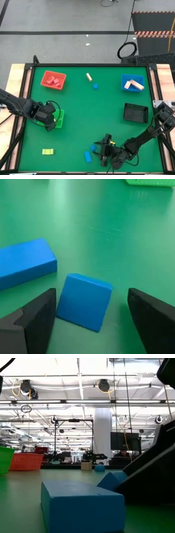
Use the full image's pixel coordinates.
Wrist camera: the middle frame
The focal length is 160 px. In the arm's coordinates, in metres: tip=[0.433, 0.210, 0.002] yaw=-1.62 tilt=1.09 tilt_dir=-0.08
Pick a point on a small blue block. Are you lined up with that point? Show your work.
Small blue block: at (84, 300)
Going straight down, the gripper lands at: (91, 293)
Error right in the image: about -0.005 m
Error up in the image: about -0.007 m
Image right, in the arm's axes = (cos(yaw), sin(yaw)) = (cos(-1.62), sin(-1.62)) = (-0.049, -0.999)
Image up, in the arm's axes = (-sin(yaw), cos(yaw)) = (0.999, -0.049)
Move = error right * image right + error up * image up = -0.005 * (-0.049, -0.999) + (-0.007) * (0.999, -0.049) = (-0.007, 0.005) m
Target = tip + move = (0.433, 0.210) + (-0.007, 0.005) = (0.426, 0.215) m
Length of the move = sqrt((-0.007)^2 + 0.005^2) = 0.009 m
Lined up (within 0.02 m)? 0.009 < 0.02, so yes
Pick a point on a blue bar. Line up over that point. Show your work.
Blue bar: at (10, 266)
Going straight down, the gripper lands at: (91, 293)
Error right in the image: about -0.056 m
Error up in the image: about 0.011 m
Image right, in the arm's axes = (cos(yaw), sin(yaw)) = (cos(-1.62), sin(-1.62)) = (-0.049, -0.999)
Image up, in the arm's axes = (-sin(yaw), cos(yaw)) = (0.999, -0.049)
Move = error right * image right + error up * image up = -0.056 * (-0.049, -0.999) + 0.011 * (0.999, -0.049) = (0.014, 0.055) m
Target = tip + move = (0.433, 0.210) + (0.014, 0.055) = (0.447, 0.265) m
Length of the move = sqrt(0.014^2 + 0.055^2) = 0.057 m
Lined up before the move (within 0.02 m)? 0.057 >= 0.02, so no
